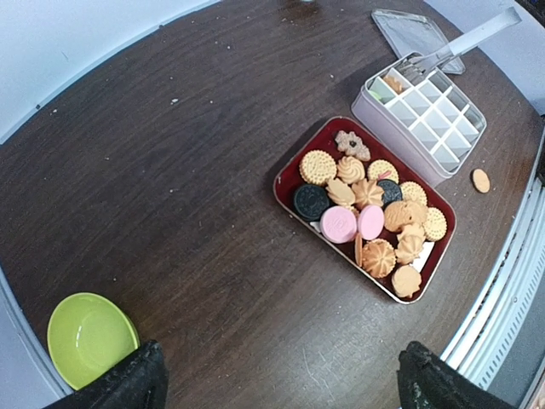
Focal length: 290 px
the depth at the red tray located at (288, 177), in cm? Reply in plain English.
Seen from the camera, the red tray located at (288, 177) lies at a depth of 35.7 centimetres.
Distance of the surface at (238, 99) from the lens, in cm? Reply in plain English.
Measured from the camera, the surface at (238, 99) is 39.2 centimetres away.
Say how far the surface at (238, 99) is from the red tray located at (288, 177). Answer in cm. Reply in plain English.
Going straight from the surface at (238, 99) to the red tray located at (288, 177) covers 14.4 centimetres.
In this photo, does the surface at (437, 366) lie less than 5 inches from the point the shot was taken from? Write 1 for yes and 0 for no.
1
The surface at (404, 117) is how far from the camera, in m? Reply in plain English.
The depth of the surface at (404, 117) is 0.379 metres.
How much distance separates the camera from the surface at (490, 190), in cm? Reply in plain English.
The camera sees the surface at (490, 190) at a depth of 41.9 centimetres.
